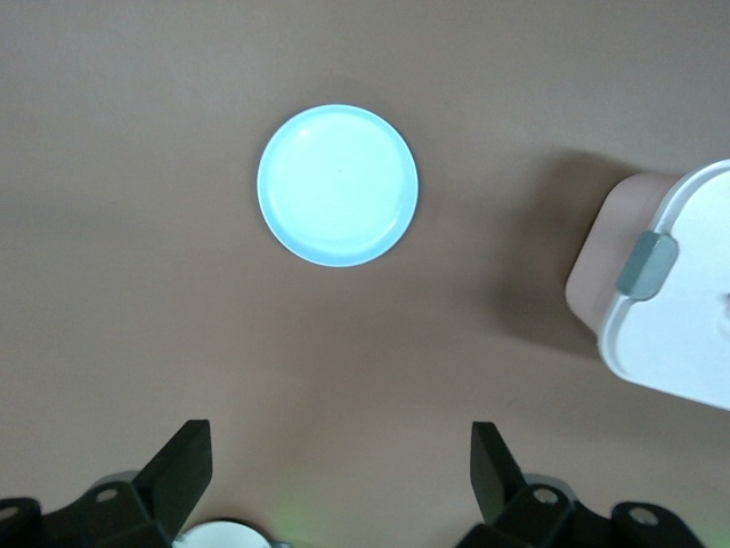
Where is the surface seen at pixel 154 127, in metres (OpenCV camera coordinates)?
(-0.242, -0.172, 0.497)

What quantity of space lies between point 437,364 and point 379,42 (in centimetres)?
40.8

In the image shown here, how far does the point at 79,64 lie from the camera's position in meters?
0.473

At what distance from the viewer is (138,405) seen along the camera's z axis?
23.91 inches

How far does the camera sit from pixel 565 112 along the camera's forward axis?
51.7 cm

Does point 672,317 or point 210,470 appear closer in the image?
point 210,470

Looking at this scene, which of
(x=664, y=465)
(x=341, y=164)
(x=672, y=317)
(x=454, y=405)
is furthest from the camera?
(x=664, y=465)

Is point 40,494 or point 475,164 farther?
point 40,494

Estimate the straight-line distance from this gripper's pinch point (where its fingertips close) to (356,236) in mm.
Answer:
396

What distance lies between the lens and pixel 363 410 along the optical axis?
2.065ft

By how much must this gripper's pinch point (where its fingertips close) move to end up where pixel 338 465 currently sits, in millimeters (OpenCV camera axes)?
(-35, 215, 492)

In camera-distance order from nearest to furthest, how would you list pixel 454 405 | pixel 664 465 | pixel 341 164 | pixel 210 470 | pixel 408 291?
pixel 210 470, pixel 341 164, pixel 408 291, pixel 454 405, pixel 664 465

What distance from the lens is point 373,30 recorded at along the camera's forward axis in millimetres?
479

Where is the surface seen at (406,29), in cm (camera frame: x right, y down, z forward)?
(4.2, -27.3, 48.0)

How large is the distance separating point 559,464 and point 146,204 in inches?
27.23

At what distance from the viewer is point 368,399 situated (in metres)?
0.624

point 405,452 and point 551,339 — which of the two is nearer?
point 551,339

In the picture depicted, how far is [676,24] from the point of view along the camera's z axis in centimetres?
49.4

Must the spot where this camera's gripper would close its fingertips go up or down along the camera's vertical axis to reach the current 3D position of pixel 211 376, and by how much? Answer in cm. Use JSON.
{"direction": "down", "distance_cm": 7.0}

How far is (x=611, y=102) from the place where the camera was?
516 millimetres

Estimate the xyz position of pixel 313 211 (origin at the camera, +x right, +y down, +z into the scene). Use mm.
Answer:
(-67, -81, 531)

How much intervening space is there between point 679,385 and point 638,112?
1.036 feet

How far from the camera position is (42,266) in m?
0.539

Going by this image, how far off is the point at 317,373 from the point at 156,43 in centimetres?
43.6

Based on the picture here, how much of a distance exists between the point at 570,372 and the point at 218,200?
531 millimetres

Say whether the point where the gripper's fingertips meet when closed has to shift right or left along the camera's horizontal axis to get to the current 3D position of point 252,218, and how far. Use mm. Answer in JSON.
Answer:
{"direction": "left", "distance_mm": 130}

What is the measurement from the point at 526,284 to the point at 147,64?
0.520 m
